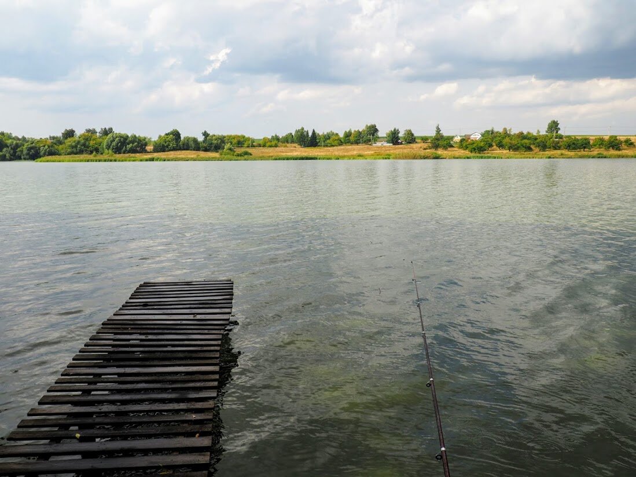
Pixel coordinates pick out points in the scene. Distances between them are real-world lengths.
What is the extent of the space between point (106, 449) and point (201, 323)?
4.66 meters

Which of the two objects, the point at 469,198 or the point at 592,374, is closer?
the point at 592,374

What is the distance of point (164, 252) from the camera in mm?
21203

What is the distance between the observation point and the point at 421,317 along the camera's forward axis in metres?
11.3

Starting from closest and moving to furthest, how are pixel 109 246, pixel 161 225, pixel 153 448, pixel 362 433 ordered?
pixel 153 448 → pixel 362 433 → pixel 109 246 → pixel 161 225

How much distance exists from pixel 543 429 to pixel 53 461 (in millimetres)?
7590

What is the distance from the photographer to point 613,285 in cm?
1538

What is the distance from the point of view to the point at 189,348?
9.38m

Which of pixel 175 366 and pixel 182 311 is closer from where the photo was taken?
pixel 175 366

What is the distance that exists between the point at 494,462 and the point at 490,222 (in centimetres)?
2363

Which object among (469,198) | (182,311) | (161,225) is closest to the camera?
(182,311)

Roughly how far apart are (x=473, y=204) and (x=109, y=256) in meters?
28.1

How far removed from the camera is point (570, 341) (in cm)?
1122

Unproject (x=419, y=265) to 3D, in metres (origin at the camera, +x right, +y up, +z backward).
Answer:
(4.09, -1.11, -18.34)

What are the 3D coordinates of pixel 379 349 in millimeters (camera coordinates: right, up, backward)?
(1469, -2668, -10875)

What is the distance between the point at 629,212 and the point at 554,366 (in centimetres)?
2784

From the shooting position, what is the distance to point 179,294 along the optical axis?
43.4 ft

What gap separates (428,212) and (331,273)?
58.2 feet

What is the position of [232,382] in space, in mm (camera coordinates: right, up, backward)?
(-1786, -2999, -9469)

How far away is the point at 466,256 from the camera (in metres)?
19.8

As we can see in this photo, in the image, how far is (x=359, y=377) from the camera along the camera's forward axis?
958cm

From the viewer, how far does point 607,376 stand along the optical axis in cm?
951

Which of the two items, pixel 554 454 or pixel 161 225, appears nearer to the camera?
pixel 554 454
